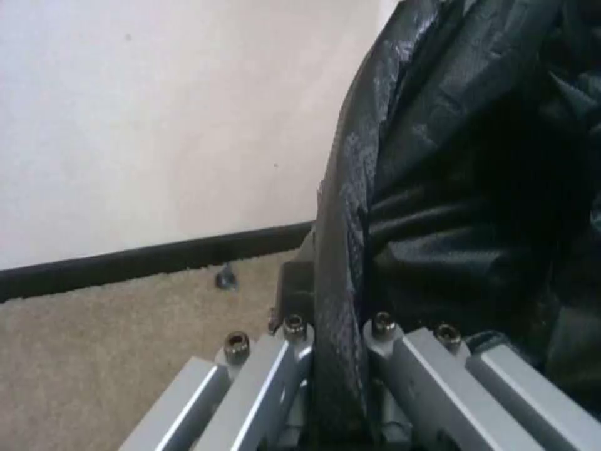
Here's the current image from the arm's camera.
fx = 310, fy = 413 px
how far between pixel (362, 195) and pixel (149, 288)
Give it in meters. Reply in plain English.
Approximately 0.550 metres.
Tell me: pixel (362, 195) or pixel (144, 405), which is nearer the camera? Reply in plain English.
It looks like pixel (362, 195) is nearer.
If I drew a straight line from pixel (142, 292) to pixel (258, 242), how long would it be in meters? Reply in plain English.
It's about 0.223 metres.
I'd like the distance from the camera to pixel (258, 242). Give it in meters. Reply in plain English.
It's roughly 0.614 metres from the lens.
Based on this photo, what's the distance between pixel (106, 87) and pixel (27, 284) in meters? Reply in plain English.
My estimate is 0.322 metres.
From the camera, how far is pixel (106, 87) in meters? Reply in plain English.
Around 0.377 metres.
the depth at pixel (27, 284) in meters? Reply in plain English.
About 0.505 metres from the camera.
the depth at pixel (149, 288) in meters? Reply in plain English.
I'd estimate 0.559 metres.
